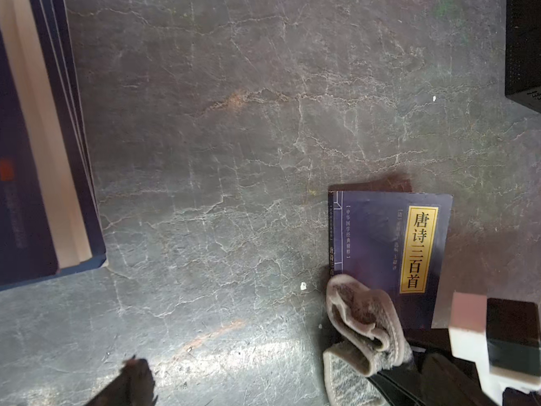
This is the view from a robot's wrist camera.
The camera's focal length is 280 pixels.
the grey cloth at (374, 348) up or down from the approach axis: down
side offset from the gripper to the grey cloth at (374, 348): 7.0cm right
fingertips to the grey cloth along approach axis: 9.1cm
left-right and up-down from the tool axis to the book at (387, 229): 10.7cm right; 5.8cm down
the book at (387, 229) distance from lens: 29.4cm
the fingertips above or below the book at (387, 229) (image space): below
